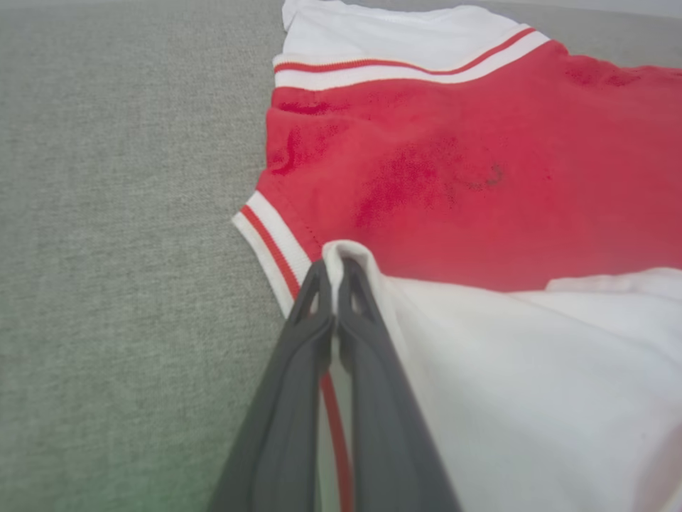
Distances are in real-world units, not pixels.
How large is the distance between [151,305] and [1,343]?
0.144 ft

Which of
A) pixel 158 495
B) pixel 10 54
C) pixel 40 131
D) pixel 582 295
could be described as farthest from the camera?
pixel 10 54

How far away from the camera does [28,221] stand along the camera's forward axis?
122 millimetres

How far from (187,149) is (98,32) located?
0.12 meters

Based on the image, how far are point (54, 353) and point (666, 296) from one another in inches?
8.08

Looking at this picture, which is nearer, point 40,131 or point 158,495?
point 158,495

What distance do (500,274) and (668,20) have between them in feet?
1.25

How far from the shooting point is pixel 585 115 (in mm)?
177

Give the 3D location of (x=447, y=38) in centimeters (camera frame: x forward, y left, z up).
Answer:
(20.6, -6.7, 13.5)

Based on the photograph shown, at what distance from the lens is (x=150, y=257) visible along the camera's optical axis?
11.9 cm

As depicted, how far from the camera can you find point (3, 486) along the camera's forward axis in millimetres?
86

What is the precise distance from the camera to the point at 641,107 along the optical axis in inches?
7.39

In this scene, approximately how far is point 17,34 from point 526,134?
0.29 m

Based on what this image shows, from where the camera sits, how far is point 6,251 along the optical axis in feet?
0.38

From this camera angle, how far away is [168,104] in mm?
158

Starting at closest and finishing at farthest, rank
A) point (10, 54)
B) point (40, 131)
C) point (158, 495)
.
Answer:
point (158, 495) < point (40, 131) < point (10, 54)

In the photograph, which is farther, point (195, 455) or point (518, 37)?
point (518, 37)

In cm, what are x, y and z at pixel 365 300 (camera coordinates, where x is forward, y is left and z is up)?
(8.8, -0.6, -1.1)

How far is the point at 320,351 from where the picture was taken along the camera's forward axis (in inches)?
2.99

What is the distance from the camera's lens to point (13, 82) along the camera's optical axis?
6.30 inches

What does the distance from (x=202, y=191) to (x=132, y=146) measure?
0.04 metres

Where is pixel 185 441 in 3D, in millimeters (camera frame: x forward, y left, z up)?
(95, 42, -51)

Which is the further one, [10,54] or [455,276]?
[10,54]
